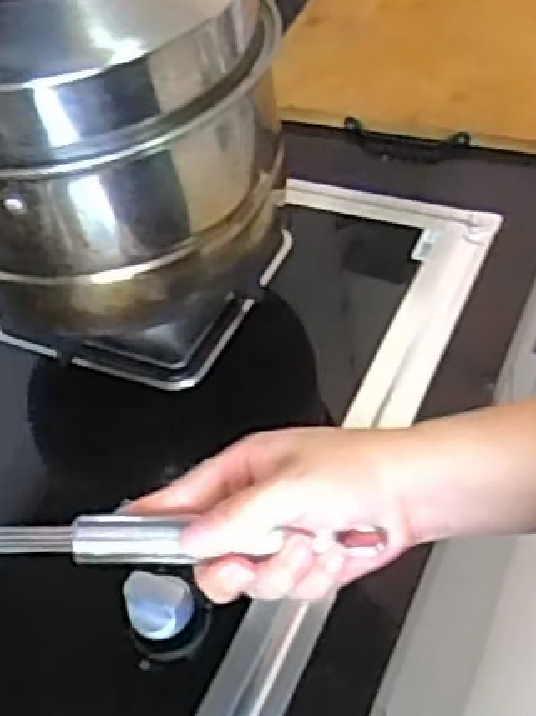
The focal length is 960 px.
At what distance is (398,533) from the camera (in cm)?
42.4

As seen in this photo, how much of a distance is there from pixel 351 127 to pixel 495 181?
0.539 ft

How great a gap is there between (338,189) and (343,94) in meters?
0.150

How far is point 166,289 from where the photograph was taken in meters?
0.665

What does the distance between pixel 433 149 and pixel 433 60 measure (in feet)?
0.424

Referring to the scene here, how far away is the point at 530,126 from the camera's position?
0.915m

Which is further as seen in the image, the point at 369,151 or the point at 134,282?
the point at 369,151

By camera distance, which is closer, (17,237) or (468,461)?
(468,461)

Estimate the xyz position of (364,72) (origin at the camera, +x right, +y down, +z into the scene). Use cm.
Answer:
(10.4, -30.8, 100.9)

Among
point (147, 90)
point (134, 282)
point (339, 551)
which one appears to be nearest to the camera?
point (339, 551)

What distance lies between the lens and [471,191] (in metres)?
0.886

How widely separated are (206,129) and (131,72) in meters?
0.068

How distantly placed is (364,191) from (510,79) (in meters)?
0.214

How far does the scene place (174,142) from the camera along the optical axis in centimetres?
58.1

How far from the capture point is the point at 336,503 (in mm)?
411

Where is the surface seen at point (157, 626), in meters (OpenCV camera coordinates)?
(-0.066, 0.161, 0.609)

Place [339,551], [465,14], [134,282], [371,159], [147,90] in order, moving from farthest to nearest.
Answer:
1. [465,14]
2. [371,159]
3. [134,282]
4. [147,90]
5. [339,551]

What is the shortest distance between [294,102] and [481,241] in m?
0.273

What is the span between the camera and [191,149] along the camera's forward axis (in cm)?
60.4

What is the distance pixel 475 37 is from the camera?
1.011 metres

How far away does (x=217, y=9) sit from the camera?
583 mm

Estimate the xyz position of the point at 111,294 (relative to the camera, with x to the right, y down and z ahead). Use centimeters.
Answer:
(-10.4, -4.3, 64.9)

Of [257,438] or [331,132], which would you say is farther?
[331,132]
